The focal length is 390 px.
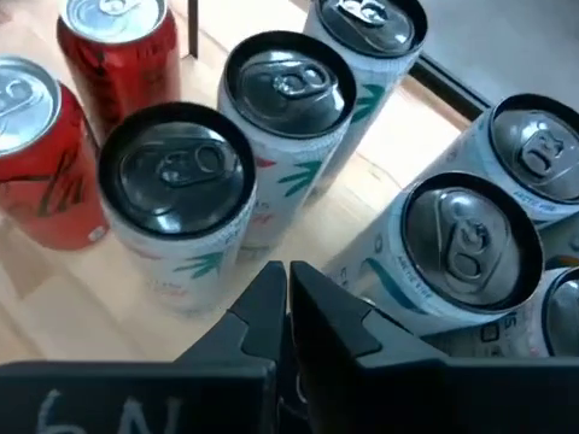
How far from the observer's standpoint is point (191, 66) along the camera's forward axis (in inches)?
13.67

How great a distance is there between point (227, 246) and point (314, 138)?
0.05 metres

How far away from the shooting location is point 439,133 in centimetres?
43.2

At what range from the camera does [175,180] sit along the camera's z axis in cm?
13.0

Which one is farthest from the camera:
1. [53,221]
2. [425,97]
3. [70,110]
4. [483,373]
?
[425,97]

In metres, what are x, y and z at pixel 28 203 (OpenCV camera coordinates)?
(-0.128, -0.007, 0.181)

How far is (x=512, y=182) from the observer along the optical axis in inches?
6.36

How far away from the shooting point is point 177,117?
0.14 metres

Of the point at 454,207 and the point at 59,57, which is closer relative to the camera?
the point at 454,207

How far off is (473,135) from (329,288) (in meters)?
0.12

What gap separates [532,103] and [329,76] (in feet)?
0.30

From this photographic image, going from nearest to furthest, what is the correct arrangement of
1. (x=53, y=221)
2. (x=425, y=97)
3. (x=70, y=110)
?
(x=70, y=110) → (x=53, y=221) → (x=425, y=97)

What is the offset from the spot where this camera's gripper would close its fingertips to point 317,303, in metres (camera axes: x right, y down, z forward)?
(0.004, -0.001, -0.031)

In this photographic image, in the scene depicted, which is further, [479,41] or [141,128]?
[479,41]

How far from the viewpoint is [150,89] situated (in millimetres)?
219

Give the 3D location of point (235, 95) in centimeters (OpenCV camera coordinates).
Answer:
(-2.1, -4.7, 15.0)

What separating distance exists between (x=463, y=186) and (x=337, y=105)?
58 millimetres

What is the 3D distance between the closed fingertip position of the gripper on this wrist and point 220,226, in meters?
0.03

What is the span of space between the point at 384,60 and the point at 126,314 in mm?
216

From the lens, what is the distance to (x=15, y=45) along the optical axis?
0.37 metres

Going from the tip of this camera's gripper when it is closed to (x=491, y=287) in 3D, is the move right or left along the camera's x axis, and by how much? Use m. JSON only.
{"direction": "right", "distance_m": 0.068}

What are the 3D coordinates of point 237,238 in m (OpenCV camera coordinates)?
(-0.020, 0.008, 0.147)

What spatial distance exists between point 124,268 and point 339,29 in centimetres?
20.1

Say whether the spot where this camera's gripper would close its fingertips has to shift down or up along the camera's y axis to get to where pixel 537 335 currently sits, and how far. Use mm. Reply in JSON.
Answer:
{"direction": "down", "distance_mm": 22}

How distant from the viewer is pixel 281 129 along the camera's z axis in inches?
5.84

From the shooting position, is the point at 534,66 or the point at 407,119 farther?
the point at 534,66

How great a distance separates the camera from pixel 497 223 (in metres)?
0.15
